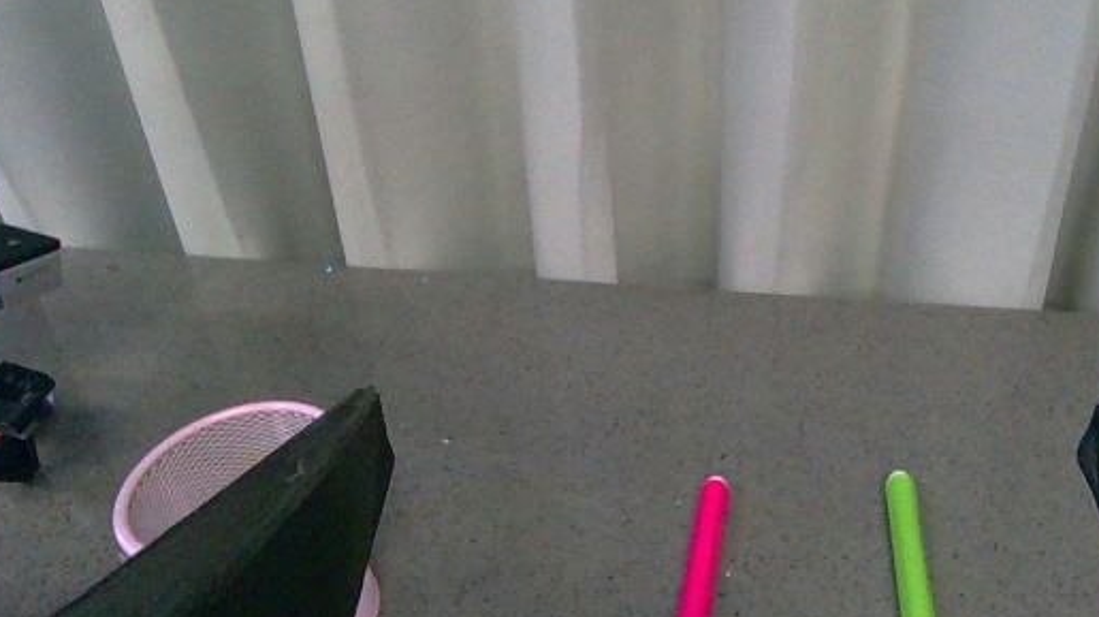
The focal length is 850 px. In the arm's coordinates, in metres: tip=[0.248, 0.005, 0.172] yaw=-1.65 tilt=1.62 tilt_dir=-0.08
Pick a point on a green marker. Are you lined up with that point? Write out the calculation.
Green marker: pixel (910, 581)
Spot straight below the gripper: below the image
Error right in the image ≈ 0.106 m
Error up in the image ≈ 0.205 m
Image right, in the arm's axes = (cos(yaw), sin(yaw)) = (cos(-1.65), sin(-1.65)) = (-0.079, -0.997)
Image up, in the arm's axes = (-sin(yaw), cos(yaw)) = (0.997, -0.079)
Move = error right · image right + error up · image up = 0.106 · (-0.079, -0.997) + 0.205 · (0.997, -0.079) = (0.196, -0.122) m
Target = tip + move = (0.248, 0.005) + (0.196, -0.122) = (0.444, -0.117) m
Distance to move = √(0.196² + (-0.122)²) = 0.231 m
Lined up (within 0.02 m)? 0.231 ≥ 0.02, so no
